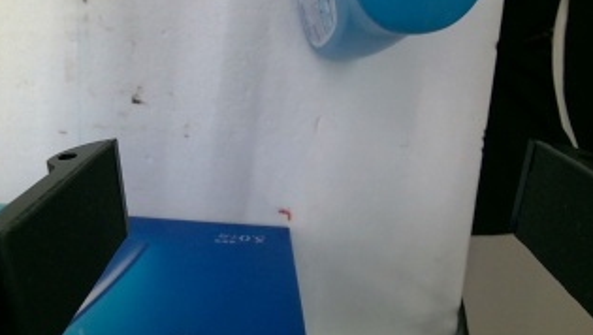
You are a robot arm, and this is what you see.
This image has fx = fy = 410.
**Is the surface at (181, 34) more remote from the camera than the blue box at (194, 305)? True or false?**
true

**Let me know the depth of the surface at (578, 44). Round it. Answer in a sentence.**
The surface at (578, 44) lies at roughly 36 centimetres from the camera.

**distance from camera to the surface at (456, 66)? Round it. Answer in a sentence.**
The depth of the surface at (456, 66) is 30 centimetres.

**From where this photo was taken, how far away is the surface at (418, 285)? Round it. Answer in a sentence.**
The surface at (418, 285) appears at a camera distance of 33 centimetres.

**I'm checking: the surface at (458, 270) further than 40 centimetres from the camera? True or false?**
false

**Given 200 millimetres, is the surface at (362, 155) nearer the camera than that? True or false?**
false

